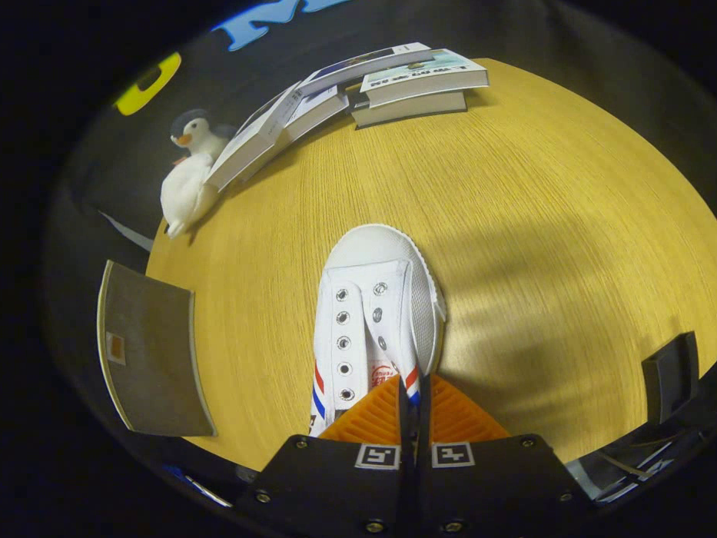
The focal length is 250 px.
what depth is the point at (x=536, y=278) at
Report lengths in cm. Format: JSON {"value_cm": 14.8}
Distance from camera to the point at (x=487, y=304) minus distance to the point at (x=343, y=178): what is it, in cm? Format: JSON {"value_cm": -11.6}
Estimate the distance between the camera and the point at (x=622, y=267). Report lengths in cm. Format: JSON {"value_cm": 11.1}
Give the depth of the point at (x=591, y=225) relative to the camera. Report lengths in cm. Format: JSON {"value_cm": 13.3}
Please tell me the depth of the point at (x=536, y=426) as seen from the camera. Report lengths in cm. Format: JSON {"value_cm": 11.1}
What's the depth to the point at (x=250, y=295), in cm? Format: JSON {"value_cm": 28.9}
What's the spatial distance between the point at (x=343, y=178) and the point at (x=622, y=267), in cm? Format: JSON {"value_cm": 29.8}
